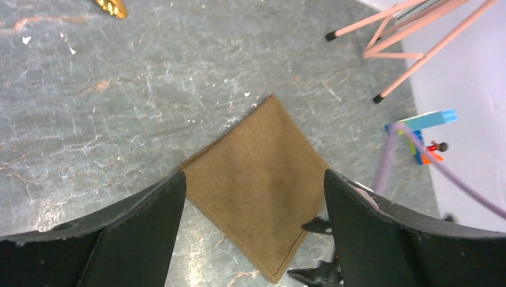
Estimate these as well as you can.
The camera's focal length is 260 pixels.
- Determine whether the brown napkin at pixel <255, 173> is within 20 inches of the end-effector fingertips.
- yep
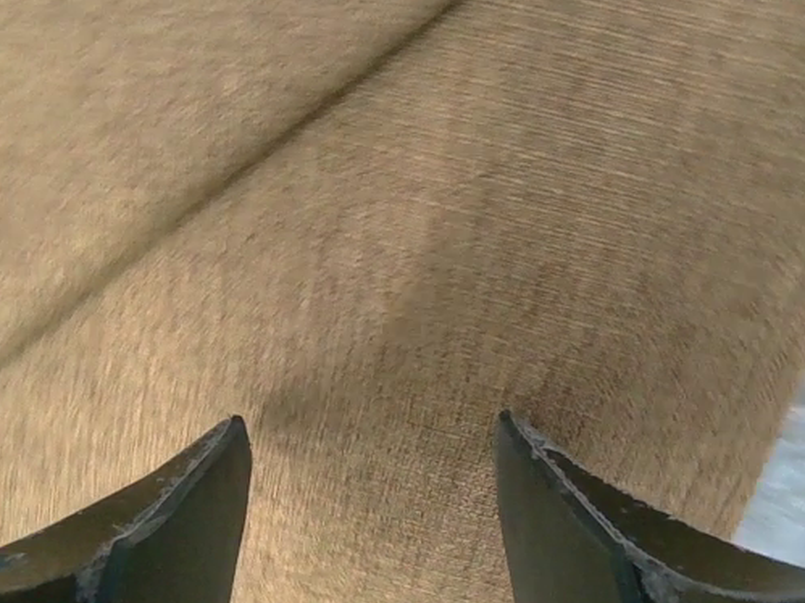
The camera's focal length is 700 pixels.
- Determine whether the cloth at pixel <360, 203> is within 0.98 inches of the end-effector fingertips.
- nope
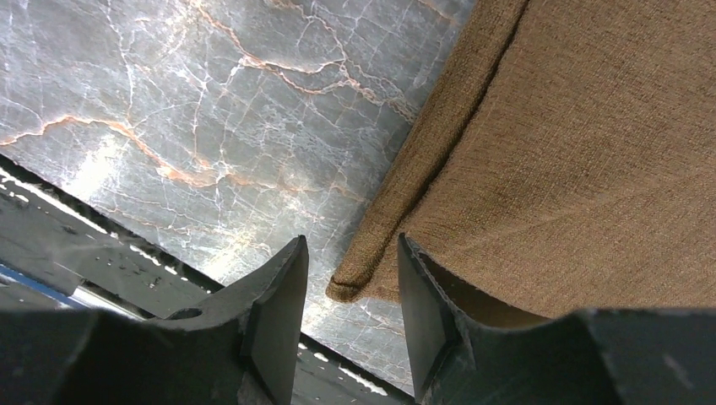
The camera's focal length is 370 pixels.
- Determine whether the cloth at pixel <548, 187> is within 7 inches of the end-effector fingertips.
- yep
